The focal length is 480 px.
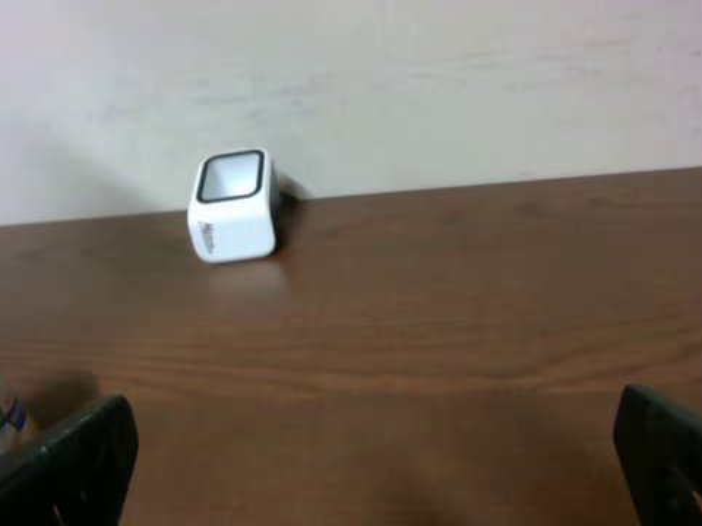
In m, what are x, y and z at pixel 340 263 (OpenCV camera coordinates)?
(-0.010, 0.001, 0.465)

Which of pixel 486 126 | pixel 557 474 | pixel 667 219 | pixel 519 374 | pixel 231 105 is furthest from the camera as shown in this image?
pixel 231 105

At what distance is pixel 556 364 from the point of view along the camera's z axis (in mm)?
310

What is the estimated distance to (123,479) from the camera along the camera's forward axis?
9.0cm

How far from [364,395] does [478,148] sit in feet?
1.147

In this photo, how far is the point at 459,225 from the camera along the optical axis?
488 millimetres

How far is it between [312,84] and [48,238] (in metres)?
0.411

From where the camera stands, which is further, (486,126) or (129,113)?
(129,113)

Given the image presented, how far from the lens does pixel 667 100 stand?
1.601ft

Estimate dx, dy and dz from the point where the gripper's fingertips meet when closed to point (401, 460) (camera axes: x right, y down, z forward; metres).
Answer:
(0.026, 0.079, 0.176)

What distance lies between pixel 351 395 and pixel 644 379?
0.609ft

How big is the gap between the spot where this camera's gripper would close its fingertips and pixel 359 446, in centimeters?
20.4

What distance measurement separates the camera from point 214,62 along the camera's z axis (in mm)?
552

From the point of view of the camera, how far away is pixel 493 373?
0.313m

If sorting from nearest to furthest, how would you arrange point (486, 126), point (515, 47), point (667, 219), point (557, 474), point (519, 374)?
point (557, 474) < point (519, 374) < point (667, 219) < point (515, 47) < point (486, 126)

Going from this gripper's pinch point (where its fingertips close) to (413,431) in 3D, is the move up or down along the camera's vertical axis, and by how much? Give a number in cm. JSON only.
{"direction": "down", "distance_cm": 6.8}

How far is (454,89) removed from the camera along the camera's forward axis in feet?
1.704

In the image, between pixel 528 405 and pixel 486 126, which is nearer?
pixel 528 405

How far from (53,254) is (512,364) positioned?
1.832 feet

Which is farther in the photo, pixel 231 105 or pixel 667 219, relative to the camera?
pixel 231 105

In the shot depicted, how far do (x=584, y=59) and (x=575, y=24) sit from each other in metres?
0.036

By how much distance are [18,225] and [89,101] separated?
0.238 metres

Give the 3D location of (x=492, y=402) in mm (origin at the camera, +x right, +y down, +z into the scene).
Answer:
(89, 88, 294)

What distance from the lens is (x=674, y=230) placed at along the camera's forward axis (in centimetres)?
41.7

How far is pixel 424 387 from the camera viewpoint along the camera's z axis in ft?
1.030

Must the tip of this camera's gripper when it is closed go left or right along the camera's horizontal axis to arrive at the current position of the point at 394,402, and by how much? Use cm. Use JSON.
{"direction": "right", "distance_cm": 2.5}

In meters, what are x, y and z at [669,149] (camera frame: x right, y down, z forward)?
(0.356, -0.127, 0.512)
